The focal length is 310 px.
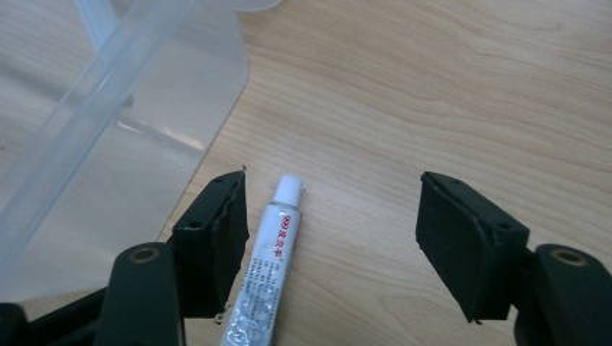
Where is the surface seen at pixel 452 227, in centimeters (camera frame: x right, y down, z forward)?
(3.9, 1.4, 8.2)

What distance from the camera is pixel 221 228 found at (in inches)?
2.99

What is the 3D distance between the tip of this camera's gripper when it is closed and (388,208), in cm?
8.6

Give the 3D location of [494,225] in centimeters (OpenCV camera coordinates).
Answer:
(4.2, 1.2, 6.9)

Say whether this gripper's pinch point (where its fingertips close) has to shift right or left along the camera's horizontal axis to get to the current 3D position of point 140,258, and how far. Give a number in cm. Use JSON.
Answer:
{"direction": "left", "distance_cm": 4.3}

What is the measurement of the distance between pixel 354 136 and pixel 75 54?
0.662ft

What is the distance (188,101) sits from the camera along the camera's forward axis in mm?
199

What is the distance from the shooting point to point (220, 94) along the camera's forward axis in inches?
7.96

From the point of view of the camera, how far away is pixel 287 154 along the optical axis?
19.7cm

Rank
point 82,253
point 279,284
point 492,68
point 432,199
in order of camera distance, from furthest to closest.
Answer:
point 492,68, point 82,253, point 279,284, point 432,199

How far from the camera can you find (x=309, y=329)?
0.17 metres

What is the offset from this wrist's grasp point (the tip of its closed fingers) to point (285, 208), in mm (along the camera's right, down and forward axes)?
(-20, 12, 54)

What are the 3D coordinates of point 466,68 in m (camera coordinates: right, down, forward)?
(0.110, -0.071, 0.213)

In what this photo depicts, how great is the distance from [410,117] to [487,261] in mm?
148

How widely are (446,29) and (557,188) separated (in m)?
0.13

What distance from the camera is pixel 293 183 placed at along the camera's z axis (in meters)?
0.17

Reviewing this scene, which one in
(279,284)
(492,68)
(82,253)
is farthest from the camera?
(492,68)

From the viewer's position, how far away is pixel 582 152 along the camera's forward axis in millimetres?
195

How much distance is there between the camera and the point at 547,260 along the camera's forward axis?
0.208 ft

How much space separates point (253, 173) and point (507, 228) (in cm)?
14.7

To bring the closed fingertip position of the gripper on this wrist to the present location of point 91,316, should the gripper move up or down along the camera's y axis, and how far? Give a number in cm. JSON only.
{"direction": "down", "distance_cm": 2.3}

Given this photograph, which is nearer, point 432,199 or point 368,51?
point 432,199

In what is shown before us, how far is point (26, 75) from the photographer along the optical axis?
21.3 cm

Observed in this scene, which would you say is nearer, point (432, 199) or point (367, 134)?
point (432, 199)

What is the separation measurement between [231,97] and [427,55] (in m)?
0.14

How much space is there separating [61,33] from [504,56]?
1.027 ft

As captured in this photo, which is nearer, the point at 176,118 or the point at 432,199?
the point at 432,199
